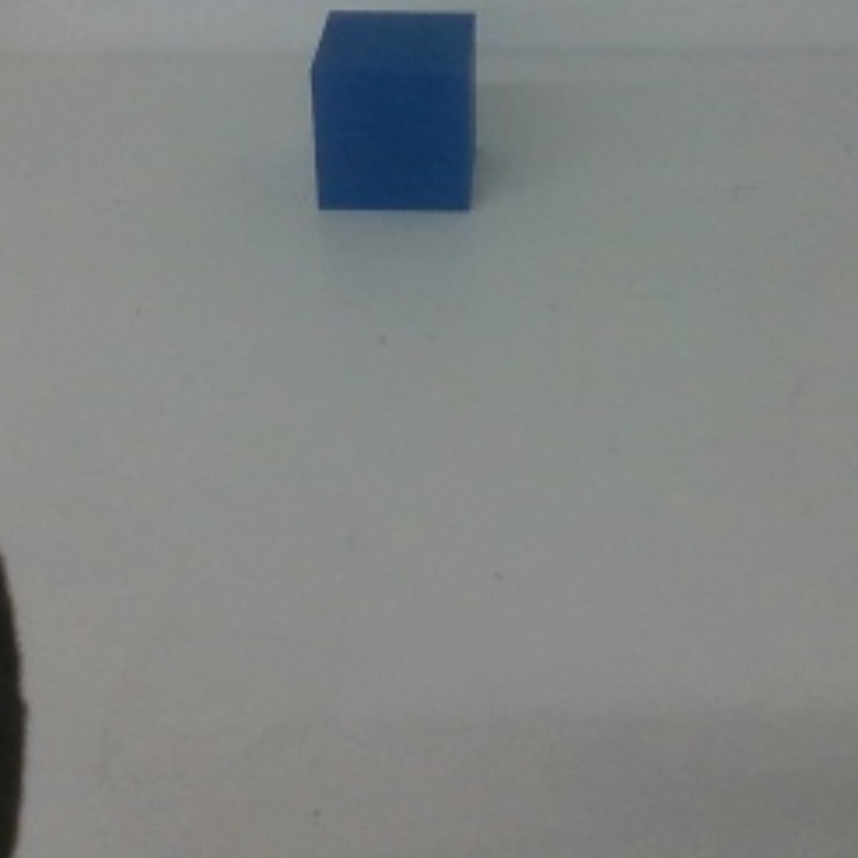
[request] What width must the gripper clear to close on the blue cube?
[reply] About 5.1 centimeters
